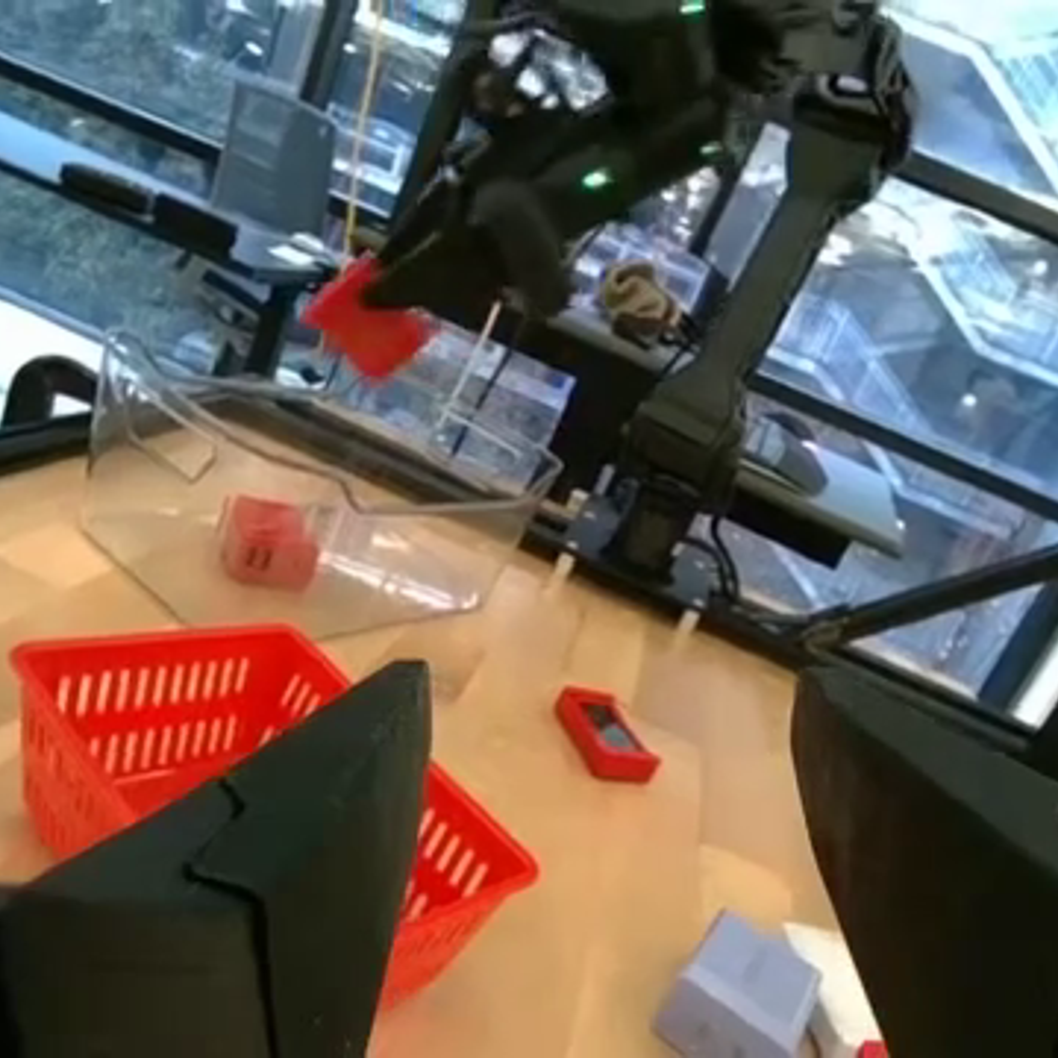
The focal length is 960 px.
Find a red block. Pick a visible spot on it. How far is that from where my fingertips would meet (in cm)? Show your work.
Where the fingertips would meet: at (608, 705), depth ≈ 11.0 cm
Red block: at (271, 553), depth ≈ 47.6 cm
Ahead = object depth - fingertip depth = 47.6 - 11.0 = 36.6 cm
Right of the fingertips ≈ -13.4 cm
Down from the fingertips ≈ -1.2 cm
Straight-line distance = √(ahead² + right² + down²) = √(36.6² + (-13.4)² + (-1.2)²) = 39.0 cm
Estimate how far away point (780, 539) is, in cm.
111.7
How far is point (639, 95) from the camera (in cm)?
45.1
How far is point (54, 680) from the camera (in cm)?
31.1
